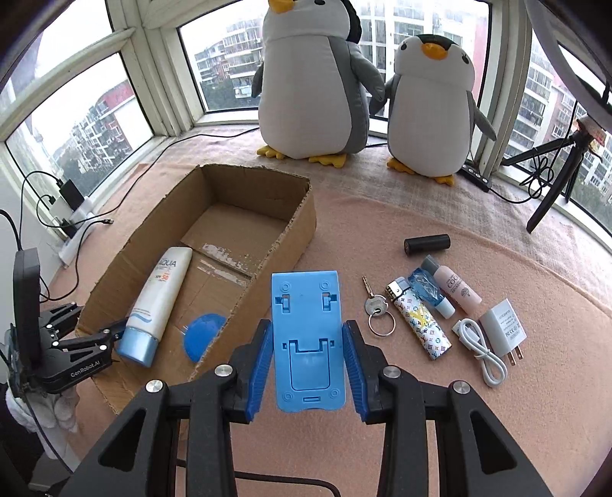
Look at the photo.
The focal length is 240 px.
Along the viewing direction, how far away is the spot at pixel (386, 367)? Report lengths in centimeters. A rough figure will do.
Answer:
roughly 8cm
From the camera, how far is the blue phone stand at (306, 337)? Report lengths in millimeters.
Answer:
roughly 110mm
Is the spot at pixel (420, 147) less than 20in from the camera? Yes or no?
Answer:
yes
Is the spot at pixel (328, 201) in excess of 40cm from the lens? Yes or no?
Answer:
no
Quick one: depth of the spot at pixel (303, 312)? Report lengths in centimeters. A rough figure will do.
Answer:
roughly 11cm
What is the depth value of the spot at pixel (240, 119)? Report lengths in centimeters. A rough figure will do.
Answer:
roughly 45cm
